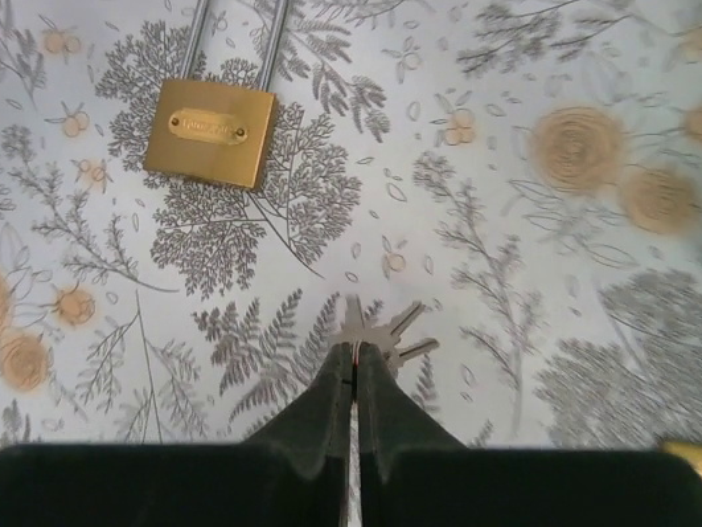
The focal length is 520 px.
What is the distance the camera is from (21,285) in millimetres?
266

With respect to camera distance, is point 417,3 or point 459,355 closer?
point 459,355

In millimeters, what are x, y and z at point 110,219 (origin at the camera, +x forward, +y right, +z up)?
(262, -120, 22)

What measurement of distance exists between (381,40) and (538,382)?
17.2cm

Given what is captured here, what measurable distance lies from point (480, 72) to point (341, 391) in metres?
0.186

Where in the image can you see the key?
[380,343]

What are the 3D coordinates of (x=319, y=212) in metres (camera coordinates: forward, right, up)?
(0.244, -0.015, 0.023)

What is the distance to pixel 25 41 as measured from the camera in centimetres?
28.2

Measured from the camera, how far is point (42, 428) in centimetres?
25.5

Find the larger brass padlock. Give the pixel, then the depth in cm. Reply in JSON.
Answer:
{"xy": [212, 131], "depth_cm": 24.0}

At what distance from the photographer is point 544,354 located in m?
0.220

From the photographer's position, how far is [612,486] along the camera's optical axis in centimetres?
3.1

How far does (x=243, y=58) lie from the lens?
26.0cm

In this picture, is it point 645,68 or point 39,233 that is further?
point 39,233

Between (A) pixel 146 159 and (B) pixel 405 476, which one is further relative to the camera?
(A) pixel 146 159

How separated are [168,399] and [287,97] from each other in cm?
15.5

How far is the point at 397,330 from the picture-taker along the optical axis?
23.1 cm

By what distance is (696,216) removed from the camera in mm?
216

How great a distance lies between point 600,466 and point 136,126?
27.6 centimetres
